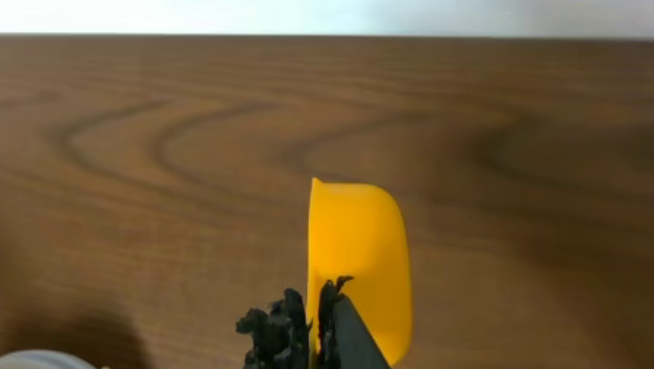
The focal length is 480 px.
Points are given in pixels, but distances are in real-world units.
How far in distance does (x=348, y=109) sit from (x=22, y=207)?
267 millimetres

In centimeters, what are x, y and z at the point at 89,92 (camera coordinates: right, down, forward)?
(-20.3, -7.8, 39.1)

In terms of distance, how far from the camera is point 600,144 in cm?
30.9

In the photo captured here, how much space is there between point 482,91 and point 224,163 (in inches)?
7.48

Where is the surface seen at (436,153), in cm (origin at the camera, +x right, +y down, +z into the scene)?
(7.3, -2.1, 32.3)

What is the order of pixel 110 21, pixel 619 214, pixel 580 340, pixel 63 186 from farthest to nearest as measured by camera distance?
pixel 110 21 > pixel 63 186 > pixel 619 214 > pixel 580 340

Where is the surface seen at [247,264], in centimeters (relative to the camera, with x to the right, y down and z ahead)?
(-5.3, 5.3, 31.6)

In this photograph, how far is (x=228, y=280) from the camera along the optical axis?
1.030 feet

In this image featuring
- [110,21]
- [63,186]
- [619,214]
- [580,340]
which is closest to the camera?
[580,340]

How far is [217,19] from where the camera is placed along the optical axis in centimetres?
37.2

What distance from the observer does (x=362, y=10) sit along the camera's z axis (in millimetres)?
341

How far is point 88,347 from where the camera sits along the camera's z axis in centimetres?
31.2

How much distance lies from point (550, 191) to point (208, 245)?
0.738 ft

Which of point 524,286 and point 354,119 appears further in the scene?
point 354,119

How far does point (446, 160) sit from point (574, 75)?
10.6 centimetres

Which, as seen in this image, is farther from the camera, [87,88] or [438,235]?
[87,88]

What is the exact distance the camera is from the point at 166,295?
1.039ft

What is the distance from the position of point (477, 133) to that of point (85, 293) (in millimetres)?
293

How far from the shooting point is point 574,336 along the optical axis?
27.2 centimetres

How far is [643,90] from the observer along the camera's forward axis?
1.041 ft

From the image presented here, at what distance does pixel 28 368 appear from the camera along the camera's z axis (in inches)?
10.79

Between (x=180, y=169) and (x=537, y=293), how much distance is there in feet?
0.826
